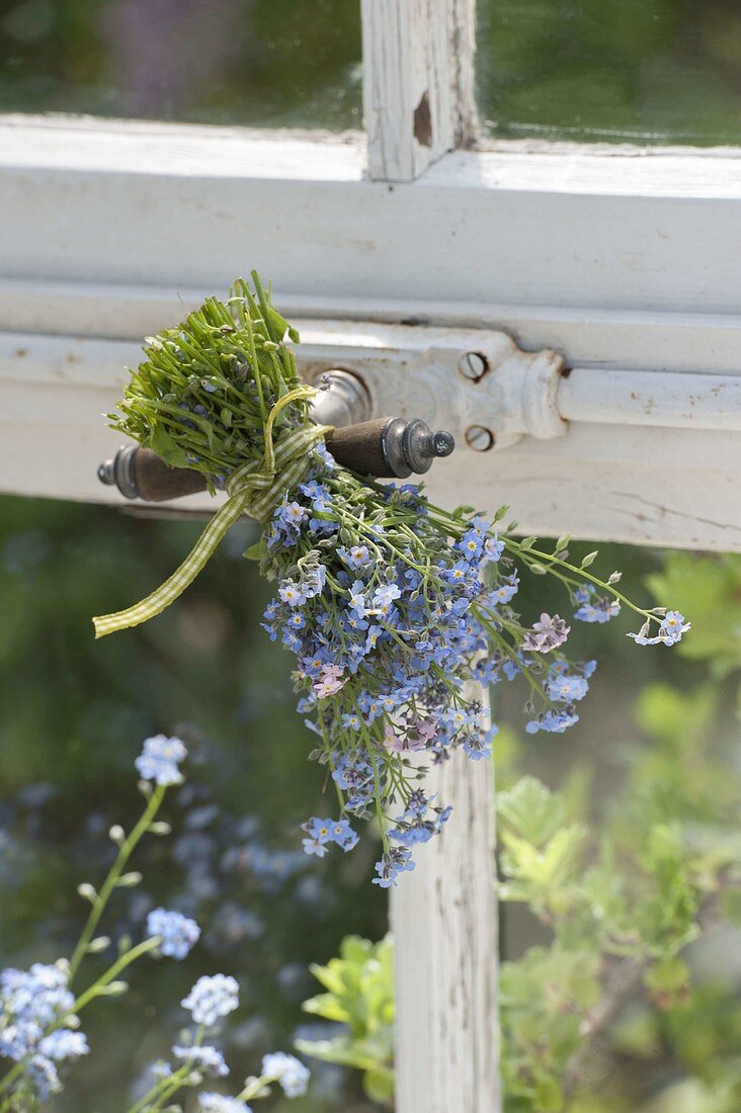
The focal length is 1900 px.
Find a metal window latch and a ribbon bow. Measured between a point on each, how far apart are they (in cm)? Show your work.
Metal window latch: at (342, 441), depth ≈ 55.8 cm
Ribbon bow: at (242, 500), depth ≈ 55.3 cm
Gap in the image plane ≈ 3.4 cm
Depth gap = 55.8 - 55.3 = 0.5 cm
Straight-line distance = sqrt(gap in the image plane^2 + depth gap^2) = sqrt(3.4^2 + 0.5^2) = 3.4 cm
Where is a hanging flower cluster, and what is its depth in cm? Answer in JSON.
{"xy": [358, 578], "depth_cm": 53.0}
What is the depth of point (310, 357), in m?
0.629
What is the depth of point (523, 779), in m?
0.704
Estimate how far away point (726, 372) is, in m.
0.601
